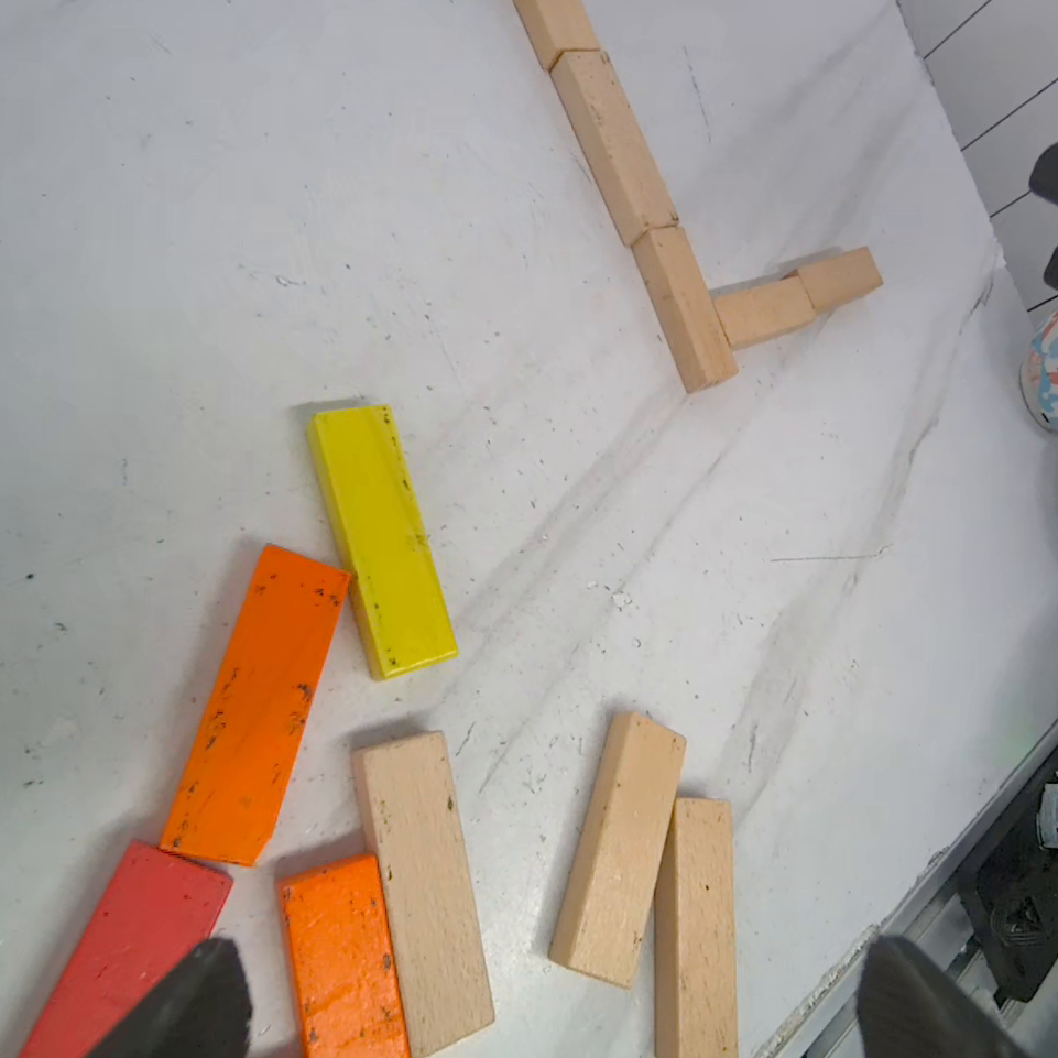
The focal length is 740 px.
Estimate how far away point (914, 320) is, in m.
0.483
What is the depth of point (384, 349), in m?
0.287
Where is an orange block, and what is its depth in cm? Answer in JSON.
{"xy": [225, 815], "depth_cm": 21.4}
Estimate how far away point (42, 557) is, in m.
0.217
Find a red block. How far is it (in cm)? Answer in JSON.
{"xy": [165, 897], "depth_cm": 20.2}
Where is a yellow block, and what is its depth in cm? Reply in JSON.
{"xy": [379, 526], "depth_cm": 25.5}
